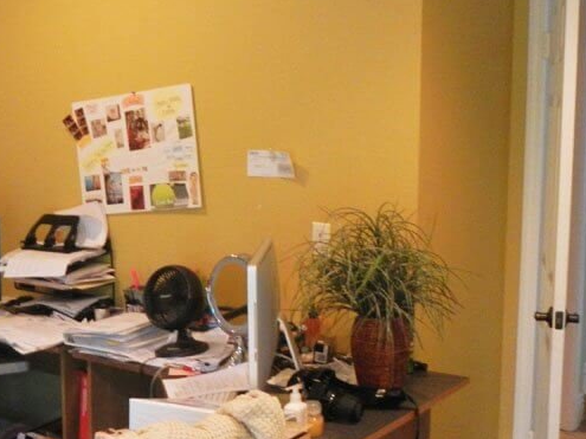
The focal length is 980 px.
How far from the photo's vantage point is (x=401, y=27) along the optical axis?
3.13m

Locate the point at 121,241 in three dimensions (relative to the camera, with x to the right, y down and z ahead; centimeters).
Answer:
(-66, 9, 376)

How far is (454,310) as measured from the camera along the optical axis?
348 centimetres

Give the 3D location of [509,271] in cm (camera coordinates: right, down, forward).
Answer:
(83, 20, 385)

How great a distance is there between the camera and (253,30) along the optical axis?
3.37m

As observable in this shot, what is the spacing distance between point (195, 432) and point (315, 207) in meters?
1.50

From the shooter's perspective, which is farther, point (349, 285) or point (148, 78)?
point (148, 78)

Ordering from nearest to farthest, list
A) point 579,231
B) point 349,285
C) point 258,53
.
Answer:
point 349,285 < point 258,53 < point 579,231

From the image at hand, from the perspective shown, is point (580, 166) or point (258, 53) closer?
point (258, 53)

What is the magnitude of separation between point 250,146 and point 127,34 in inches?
27.0

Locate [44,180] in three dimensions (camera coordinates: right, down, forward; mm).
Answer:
(-1016, -161, 3963)

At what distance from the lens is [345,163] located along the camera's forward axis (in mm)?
3241

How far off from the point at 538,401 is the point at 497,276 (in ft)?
1.60

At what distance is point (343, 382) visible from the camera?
112 inches

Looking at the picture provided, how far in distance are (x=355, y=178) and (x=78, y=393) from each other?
121 cm

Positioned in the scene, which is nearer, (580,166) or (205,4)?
(205,4)

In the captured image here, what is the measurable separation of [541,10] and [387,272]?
1442 millimetres

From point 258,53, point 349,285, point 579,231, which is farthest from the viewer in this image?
point 579,231

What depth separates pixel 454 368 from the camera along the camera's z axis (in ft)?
11.4

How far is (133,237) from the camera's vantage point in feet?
12.2

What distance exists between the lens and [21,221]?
4.07 metres

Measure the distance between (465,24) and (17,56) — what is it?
5.91 ft

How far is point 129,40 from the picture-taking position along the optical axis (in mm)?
3661
